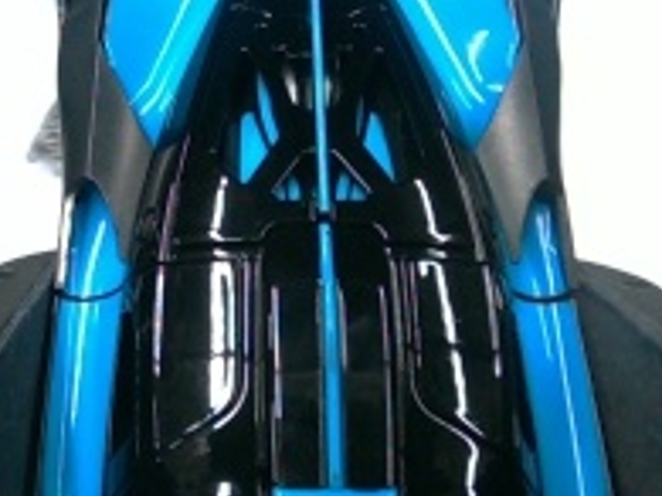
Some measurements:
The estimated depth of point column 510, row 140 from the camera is 9 cm.
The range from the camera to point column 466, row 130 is 9 cm.
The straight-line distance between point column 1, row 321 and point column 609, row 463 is 7 cm.
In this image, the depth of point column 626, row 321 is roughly 8 cm.
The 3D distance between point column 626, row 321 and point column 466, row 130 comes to 3 cm.
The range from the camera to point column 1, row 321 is 7 cm.
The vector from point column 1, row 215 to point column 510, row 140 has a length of 29 cm.
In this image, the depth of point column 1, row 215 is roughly 32 cm.
